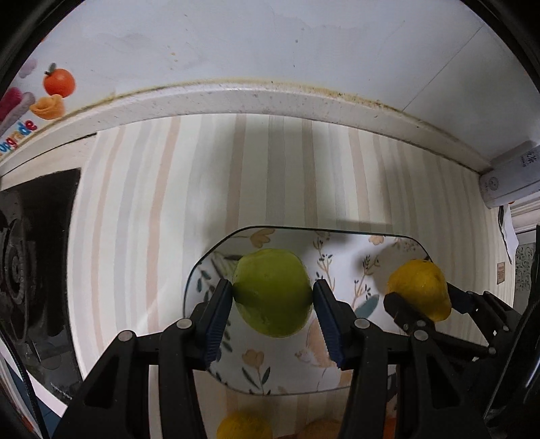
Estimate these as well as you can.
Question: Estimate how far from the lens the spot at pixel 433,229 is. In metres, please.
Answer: 0.228 metres

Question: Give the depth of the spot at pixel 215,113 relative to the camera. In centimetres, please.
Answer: 21.8 centimetres

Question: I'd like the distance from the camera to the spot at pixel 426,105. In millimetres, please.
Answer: 177 millimetres

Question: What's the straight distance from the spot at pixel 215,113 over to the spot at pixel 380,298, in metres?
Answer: 0.287 metres

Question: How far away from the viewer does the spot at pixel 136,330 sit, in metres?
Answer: 0.168 metres

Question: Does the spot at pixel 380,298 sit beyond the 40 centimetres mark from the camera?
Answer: No

